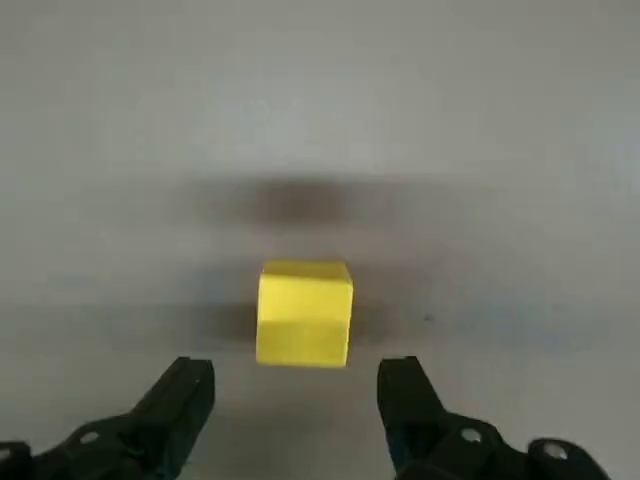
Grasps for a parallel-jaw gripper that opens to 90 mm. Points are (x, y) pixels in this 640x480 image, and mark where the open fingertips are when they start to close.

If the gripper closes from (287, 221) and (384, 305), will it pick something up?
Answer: No

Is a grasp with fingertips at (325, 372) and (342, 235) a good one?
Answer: Yes

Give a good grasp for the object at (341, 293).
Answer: [[244, 301], [361, 307]]

